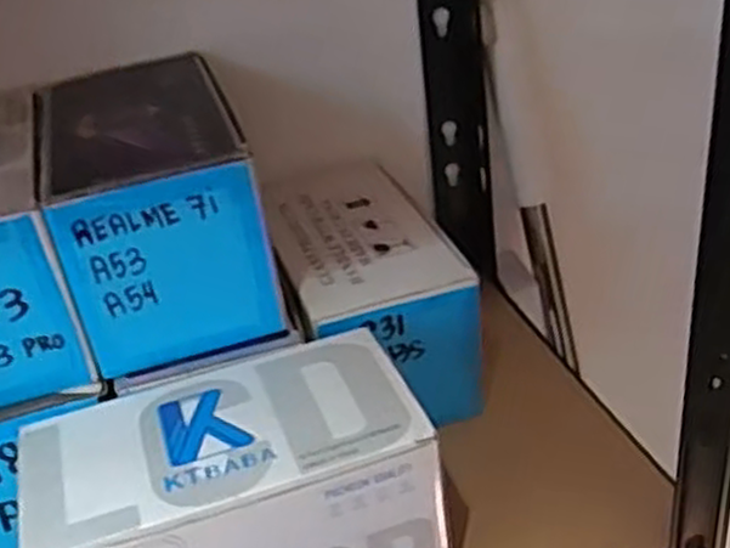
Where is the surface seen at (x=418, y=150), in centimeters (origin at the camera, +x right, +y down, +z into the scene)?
(3.6, -8.4, 63.2)

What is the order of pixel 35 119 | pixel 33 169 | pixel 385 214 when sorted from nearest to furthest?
1. pixel 33 169
2. pixel 35 119
3. pixel 385 214

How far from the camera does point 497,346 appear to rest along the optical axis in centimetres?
58.2

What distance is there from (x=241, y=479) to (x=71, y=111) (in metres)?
0.239

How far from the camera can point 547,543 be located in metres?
0.444

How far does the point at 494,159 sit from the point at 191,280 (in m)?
0.268

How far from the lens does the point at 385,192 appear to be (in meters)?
0.584

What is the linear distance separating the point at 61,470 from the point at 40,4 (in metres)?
0.286

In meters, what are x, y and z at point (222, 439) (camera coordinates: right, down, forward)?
(-0.063, 0.073, 0.394)

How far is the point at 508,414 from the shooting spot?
0.526 metres

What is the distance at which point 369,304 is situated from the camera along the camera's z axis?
48.1cm

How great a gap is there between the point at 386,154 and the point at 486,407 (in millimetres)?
196

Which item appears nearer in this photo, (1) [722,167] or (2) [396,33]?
(1) [722,167]

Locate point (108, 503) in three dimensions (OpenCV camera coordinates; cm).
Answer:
(-10.5, 9.4, 36.6)

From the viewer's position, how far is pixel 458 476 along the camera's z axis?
1.594ft

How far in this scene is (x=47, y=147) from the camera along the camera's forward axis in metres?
0.457

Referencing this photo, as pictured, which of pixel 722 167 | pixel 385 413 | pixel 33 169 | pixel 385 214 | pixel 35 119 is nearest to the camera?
pixel 722 167

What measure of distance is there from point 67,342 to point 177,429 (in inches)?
2.84

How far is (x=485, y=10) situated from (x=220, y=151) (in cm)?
24.1

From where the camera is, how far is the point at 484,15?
1.917 feet

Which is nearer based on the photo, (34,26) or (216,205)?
(216,205)

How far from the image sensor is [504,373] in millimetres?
558
